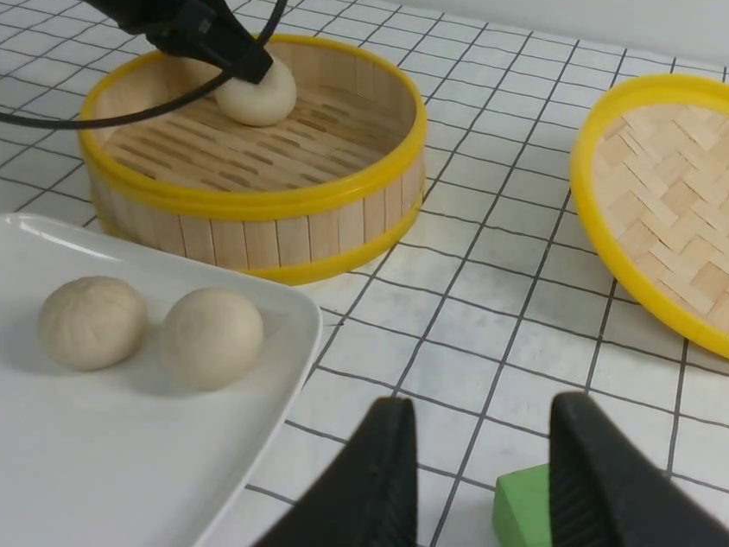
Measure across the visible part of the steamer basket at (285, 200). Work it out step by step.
Actual span: about 20.1 cm
Opposite edges: (134, 241), (421, 99)
Span in pixels = sqrt((421 - 134)^2 + (241 - 99)^2) = 320 px
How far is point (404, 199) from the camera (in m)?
0.502
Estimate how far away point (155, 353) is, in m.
0.421
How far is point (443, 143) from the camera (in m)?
0.616
